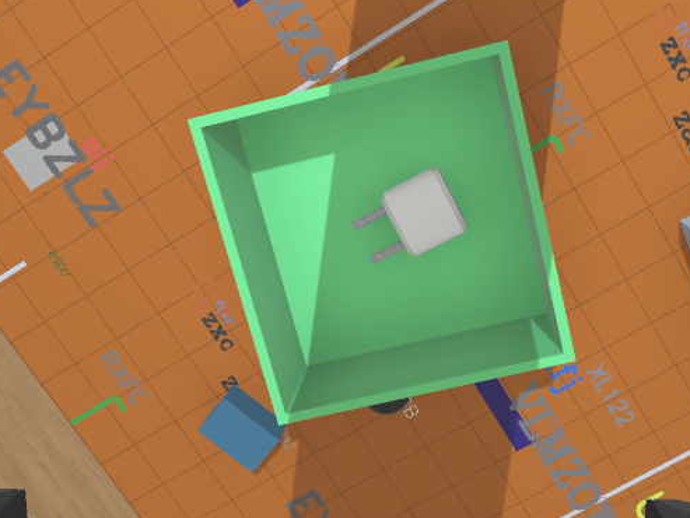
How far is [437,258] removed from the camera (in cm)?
42.4

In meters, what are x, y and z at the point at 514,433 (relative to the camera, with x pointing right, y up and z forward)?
(0.089, -0.092, 0.445)

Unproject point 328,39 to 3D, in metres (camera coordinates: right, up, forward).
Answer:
(-0.008, 0.105, 0.408)

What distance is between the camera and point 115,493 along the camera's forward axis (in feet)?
4.35

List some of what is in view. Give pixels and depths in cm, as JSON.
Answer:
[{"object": "bin", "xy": [400, 301], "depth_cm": 43.1}, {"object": "block", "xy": [242, 429], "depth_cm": 43.9}, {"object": "plug", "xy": [419, 214], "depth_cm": 40.6}]

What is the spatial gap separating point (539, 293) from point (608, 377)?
0.06 meters

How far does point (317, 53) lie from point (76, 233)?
0.501 feet

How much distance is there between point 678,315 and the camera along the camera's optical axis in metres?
0.42

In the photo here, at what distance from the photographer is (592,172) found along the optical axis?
0.41 metres

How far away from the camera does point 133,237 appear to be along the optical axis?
0.44 metres

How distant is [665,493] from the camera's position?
0.44m

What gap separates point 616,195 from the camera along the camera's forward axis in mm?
410

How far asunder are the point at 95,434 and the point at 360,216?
0.19 m

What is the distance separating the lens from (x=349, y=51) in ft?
1.34

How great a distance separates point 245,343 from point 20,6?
0.644 feet
